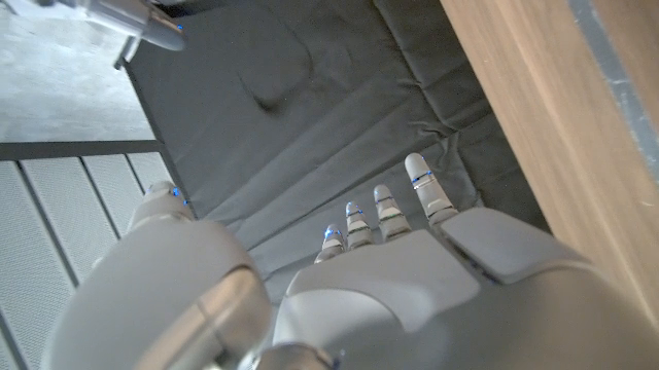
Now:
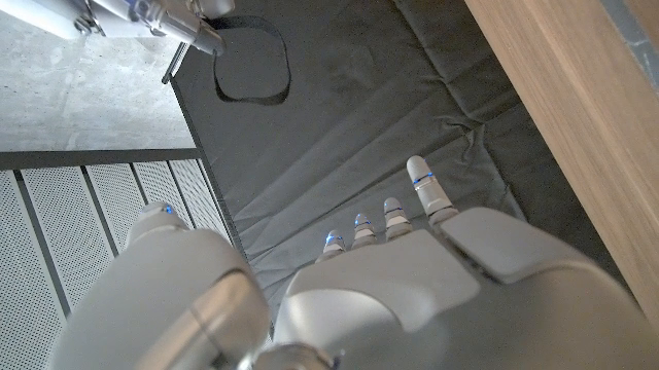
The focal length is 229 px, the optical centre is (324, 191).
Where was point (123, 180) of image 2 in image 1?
[70, 176]
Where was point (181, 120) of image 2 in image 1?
[140, 110]
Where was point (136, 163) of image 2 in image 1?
[86, 157]
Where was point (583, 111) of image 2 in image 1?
[553, 132]
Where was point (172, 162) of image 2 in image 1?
[131, 156]
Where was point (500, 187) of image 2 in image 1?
[472, 193]
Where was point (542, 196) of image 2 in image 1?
[508, 203]
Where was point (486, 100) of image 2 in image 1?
[460, 108]
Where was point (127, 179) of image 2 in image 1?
[76, 175]
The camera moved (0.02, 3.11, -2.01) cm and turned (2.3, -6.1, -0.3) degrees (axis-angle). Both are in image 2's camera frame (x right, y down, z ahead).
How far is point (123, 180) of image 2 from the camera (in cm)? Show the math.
Match in image 1: (70, 176)
Lens distortion: small
With the camera's turn undone = (70, 176) rotated by (-2.3, 6.1, 0.3) degrees = (119, 185)
Disparity in y = 185 - 180 = 5 px, too small to triangulate
Estimated depth ≈ 123.9 cm
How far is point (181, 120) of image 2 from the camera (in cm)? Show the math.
Match in image 1: (140, 110)
Lens distortion: small
With the camera's turn undone = (140, 110) rotated by (-2.3, 6.1, 0.3) degrees = (179, 125)
Disparity in y = 125 - 120 = 5 px, too small to triangulate
Estimated depth ≈ 129.9 cm
